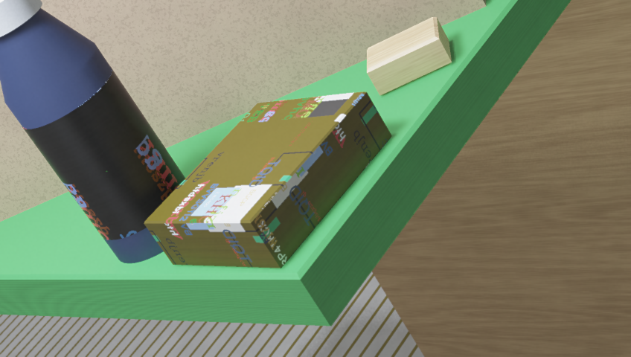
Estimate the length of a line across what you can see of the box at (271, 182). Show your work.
Real size ≈ 10.6 cm
Opposite edges: (193, 265), (358, 92)
Apparent size = √((358 - 193)² + (265 - 92)²) = 239 px
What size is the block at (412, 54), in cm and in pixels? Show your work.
Real size ≈ 4.2 cm
Opposite edges: (368, 75), (446, 38)
Apparent size = √((446 - 368)² + (75 - 38)²) = 86 px
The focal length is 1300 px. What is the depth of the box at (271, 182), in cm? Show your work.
Distance = focal length × real size / apparent size = 1300 × 10.6 / 239 = 57.7 cm
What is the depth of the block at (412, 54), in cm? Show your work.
Distance = focal length × real size / apparent size = 1300 × 4.2 / 86 = 63.5 cm
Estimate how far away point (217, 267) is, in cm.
56.9
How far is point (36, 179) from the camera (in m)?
0.735
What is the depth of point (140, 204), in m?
0.598
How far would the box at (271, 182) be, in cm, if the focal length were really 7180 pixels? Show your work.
Distance = focal length × real size / apparent size = 7180 × 10.6 / 239 = 318.4 cm
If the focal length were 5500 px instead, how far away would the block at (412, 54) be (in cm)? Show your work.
Distance = focal length × real size / apparent size = 5500 × 4.2 / 86 = 268.6 cm
